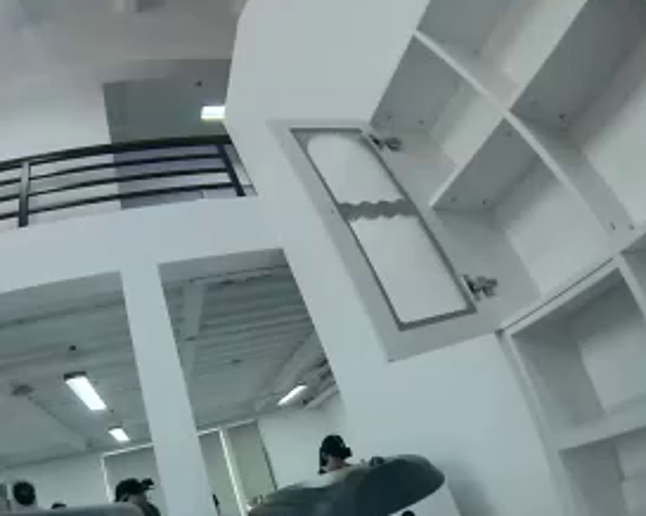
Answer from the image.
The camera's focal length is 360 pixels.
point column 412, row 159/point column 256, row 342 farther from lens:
point column 256, row 342
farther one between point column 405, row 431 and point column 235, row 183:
point column 235, row 183
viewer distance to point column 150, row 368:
1.45 m
